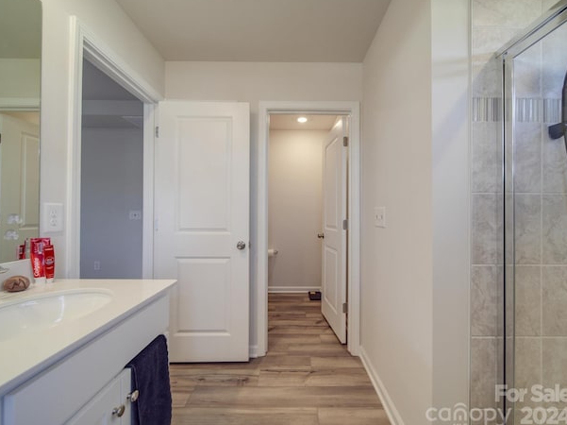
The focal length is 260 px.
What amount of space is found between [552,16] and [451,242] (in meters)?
0.89

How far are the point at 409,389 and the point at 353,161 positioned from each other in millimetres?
1527

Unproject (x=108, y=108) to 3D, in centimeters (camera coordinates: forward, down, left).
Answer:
(290, -116, 194)

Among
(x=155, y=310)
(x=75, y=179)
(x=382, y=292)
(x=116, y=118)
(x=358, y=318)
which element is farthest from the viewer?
(x=116, y=118)

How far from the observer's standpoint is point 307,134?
3.69m

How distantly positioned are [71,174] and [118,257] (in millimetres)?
2731

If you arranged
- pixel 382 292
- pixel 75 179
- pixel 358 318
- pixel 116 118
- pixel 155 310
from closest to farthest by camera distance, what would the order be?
pixel 155 310
pixel 75 179
pixel 382 292
pixel 358 318
pixel 116 118

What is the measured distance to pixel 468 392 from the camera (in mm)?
1032

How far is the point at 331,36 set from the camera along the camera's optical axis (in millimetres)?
1765

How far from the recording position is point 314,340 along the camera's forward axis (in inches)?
89.4

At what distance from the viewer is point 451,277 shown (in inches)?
40.7

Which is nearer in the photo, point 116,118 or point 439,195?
point 439,195

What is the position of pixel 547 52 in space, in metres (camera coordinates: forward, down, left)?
(1.01, -0.65, -1.07)

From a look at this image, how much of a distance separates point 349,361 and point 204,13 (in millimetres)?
2609

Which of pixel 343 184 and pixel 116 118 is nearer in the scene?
pixel 343 184

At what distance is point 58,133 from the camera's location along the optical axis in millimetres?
1201

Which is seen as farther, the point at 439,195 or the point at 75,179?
the point at 75,179

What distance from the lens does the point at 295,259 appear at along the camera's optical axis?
3.70 m

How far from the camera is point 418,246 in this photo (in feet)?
3.74

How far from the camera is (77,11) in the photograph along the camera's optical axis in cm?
128

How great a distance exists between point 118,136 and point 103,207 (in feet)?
3.21

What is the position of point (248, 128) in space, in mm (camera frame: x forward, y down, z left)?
(1973, -640, 265)

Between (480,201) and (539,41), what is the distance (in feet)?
2.16
